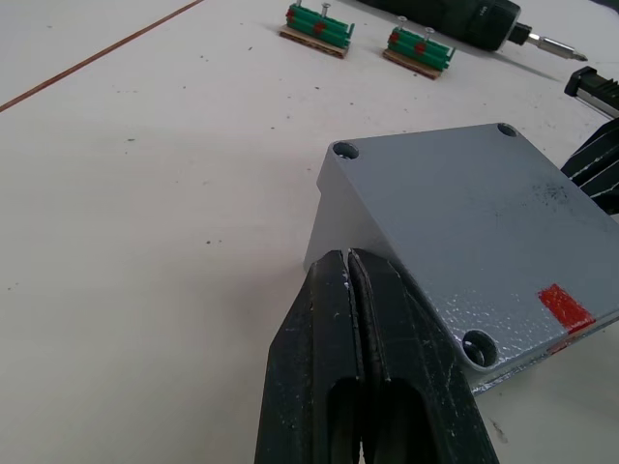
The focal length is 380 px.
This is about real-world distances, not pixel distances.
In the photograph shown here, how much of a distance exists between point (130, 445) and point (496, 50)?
378 millimetres

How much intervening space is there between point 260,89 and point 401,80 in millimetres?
103

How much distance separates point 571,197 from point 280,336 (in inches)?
4.07

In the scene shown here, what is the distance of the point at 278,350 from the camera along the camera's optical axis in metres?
0.07

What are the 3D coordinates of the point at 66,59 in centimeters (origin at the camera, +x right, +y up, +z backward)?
(-12.7, 8.9, -19.7)

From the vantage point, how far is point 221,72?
0.718ft

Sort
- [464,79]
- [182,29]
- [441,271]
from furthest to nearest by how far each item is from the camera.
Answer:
[464,79] → [182,29] → [441,271]

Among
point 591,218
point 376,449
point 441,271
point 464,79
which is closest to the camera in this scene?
point 376,449

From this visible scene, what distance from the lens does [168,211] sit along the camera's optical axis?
150 mm

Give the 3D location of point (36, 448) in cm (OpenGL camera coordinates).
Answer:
(-7.0, -5.6, -9.6)

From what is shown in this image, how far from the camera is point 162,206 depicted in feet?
0.49

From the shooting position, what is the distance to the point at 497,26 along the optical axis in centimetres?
30.5

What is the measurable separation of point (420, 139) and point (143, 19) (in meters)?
0.21

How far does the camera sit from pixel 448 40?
323 mm

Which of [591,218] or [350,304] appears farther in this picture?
[591,218]

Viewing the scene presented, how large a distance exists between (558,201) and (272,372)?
4.05 inches

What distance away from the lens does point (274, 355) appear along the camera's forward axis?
64 mm

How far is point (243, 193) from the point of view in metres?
0.16

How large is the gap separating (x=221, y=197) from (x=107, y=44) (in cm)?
13.0

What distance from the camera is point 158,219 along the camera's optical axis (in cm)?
14.6

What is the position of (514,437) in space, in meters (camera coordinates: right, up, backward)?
(0.067, -0.068, -0.123)

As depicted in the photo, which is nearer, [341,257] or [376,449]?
[376,449]

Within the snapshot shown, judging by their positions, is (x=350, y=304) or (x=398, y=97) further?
(x=398, y=97)
